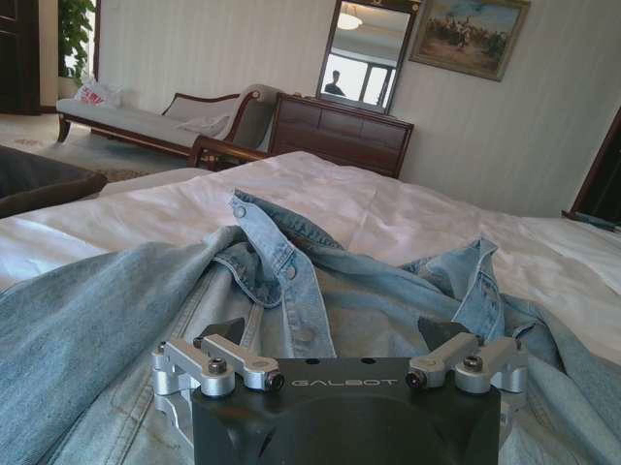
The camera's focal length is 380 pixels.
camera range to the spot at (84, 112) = 3.43 m
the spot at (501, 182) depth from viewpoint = 3.54 m
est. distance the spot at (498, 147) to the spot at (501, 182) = 0.32 m
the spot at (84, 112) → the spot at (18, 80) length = 1.52 m
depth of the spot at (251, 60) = 3.71 m
